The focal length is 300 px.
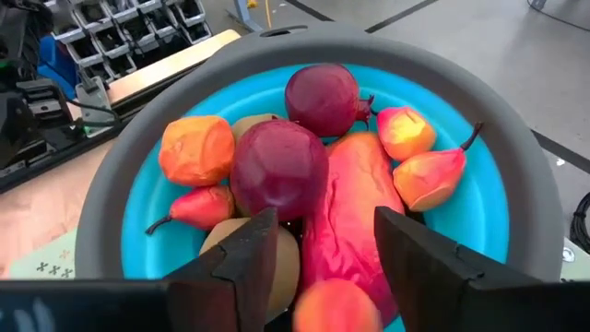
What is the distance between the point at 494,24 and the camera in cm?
205.4

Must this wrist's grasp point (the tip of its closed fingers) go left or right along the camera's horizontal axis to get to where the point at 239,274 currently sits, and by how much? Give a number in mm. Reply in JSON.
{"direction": "left", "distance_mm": 22}

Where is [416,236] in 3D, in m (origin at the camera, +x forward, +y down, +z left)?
(0.078, 0.018, -0.032)

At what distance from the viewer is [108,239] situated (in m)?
0.131

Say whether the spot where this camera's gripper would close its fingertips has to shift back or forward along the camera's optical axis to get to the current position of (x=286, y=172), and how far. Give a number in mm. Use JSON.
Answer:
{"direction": "forward", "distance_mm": 18}

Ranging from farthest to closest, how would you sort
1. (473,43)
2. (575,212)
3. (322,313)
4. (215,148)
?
1. (473,43)
2. (575,212)
3. (215,148)
4. (322,313)

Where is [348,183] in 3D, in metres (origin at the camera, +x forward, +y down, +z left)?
(0.155, 0.008, -0.027)

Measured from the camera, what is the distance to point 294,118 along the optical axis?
0.584ft

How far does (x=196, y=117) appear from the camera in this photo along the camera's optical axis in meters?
0.159

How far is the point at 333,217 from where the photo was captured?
5.62 inches

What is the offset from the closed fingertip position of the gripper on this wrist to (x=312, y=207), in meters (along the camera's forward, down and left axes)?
(0.030, 0.000, 0.003)

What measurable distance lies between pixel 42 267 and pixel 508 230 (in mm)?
284

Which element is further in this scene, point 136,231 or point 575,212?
point 575,212

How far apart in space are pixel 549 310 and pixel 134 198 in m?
0.165

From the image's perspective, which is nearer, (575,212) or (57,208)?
(57,208)

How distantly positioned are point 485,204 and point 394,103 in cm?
7.8

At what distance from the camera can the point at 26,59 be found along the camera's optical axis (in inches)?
17.67

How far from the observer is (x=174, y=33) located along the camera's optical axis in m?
1.990

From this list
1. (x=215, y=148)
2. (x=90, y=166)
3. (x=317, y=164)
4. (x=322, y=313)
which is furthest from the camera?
(x=90, y=166)

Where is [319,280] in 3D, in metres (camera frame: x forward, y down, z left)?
(0.127, 0.048, -0.010)

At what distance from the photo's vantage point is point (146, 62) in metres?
2.009

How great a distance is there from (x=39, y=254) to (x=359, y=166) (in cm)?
24.1

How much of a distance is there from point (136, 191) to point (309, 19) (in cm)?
264.4

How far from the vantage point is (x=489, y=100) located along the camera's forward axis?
0.142 m

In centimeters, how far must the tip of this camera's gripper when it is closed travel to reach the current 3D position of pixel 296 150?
3.4

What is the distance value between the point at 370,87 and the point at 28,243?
0.502 metres

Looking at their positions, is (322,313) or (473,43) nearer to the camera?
(322,313)
